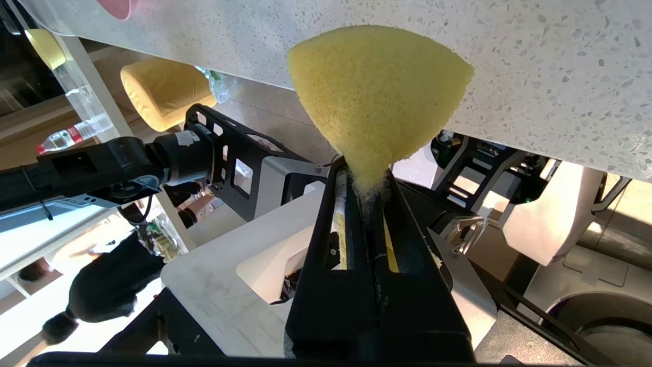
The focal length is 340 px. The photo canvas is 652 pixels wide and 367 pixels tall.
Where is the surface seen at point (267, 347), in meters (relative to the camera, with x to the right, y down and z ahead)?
(-0.045, 0.125, 0.260)

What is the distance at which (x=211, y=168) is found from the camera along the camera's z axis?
1.971 feet

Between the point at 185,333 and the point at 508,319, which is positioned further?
the point at 508,319

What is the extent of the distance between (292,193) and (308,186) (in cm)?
4.1

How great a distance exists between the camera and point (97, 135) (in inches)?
52.14

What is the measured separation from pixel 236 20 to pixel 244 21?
1.4cm

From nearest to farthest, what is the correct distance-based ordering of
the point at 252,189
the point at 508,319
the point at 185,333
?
the point at 185,333 < the point at 508,319 < the point at 252,189

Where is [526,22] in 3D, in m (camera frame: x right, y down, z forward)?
(0.112, -0.090, 0.189)

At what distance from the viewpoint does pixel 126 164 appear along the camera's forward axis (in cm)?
49.5

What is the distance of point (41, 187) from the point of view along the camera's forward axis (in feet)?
1.402

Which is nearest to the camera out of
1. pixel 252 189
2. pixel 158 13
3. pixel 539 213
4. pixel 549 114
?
pixel 549 114

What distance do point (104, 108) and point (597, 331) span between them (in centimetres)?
153.0

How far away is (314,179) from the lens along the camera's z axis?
1.659 feet

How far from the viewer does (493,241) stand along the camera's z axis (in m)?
1.155

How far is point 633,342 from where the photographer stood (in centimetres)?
81.4

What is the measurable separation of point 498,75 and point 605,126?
6.5 centimetres

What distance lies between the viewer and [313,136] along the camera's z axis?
70.62 inches

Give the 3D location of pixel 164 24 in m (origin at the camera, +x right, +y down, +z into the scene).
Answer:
(-0.230, -0.226, 0.484)

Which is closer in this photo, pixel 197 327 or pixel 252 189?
pixel 197 327

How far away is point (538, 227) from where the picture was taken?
918 mm

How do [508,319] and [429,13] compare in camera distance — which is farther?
[508,319]

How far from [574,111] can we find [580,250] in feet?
3.724

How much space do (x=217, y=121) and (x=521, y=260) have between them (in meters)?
1.046
